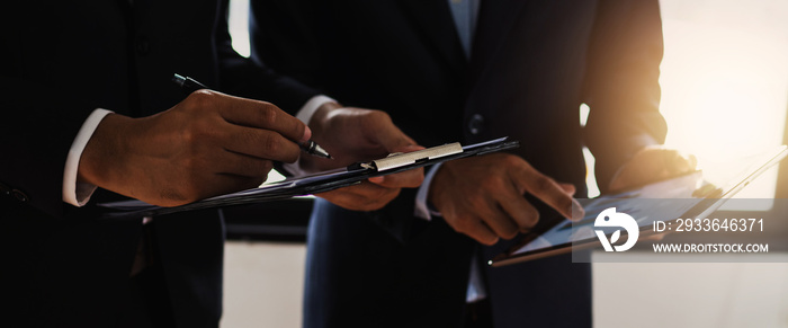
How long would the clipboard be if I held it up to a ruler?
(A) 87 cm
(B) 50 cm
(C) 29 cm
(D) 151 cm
C
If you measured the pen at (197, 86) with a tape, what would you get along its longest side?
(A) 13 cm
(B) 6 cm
A
